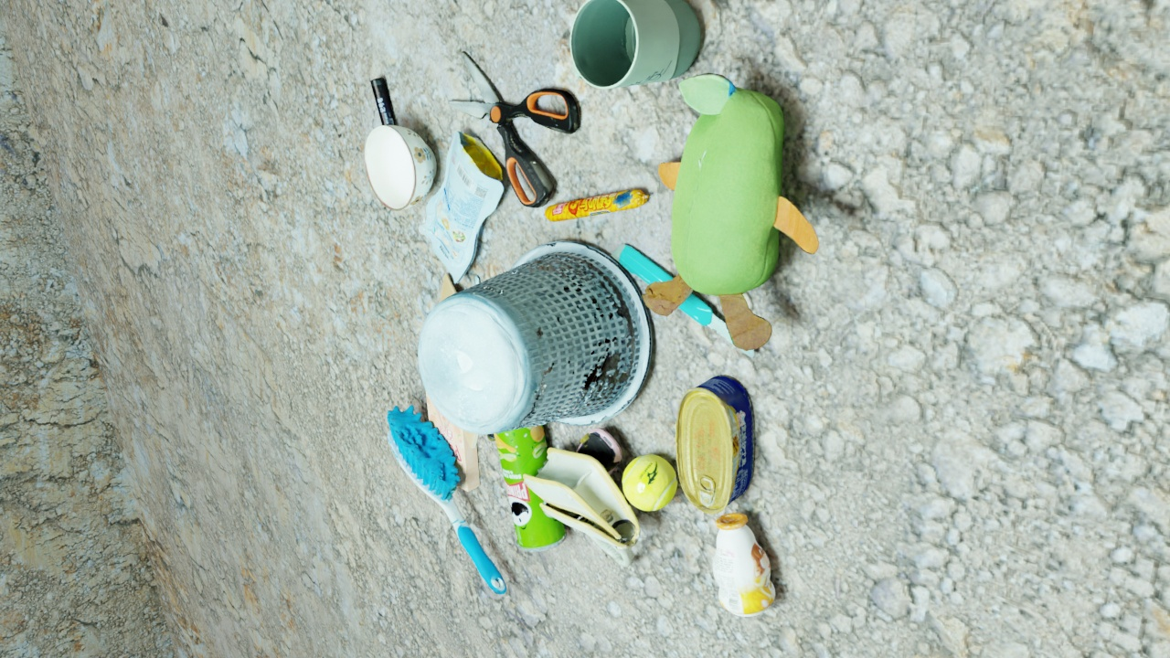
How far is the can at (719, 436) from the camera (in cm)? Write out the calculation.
Endpoints: (715, 376), (714, 514)
True size ≈ 15.0 cm
Size in the image = √((715 - 714)² + (514 - 376)²) = 138 px
Focal length ≈ 840 px
Distance = focal length × true size / size in the image = 840 × 15.0 / 138 = 91.3 cm
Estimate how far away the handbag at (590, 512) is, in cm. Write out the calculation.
Endpoints: (524, 479), (632, 554)
True size ≈ 16.5 cm
Size in the image = √((632 - 524)² + (554 - 479)²) = 131 px
Distance = focal length × true size / size in the image = 840 × 16.5 / 131 = 105.8 cm
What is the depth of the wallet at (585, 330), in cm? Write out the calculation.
Endpoints: (591, 262), (591, 397)
True size ≈ 16.6 cm
Size in the image = 397 - 262 = 135 px
Distance = focal length × true size / size in the image = 840 × 16.6 / 135 = 103.3 cm
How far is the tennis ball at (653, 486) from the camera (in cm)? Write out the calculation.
Endpoints: (650, 453), (650, 511)
True size ≈ 6.8 cm
Size in the image = 511 - 453 = 58 px
Distance = focal length × true size / size in the image = 840 × 6.8 / 58 = 98.5 cm
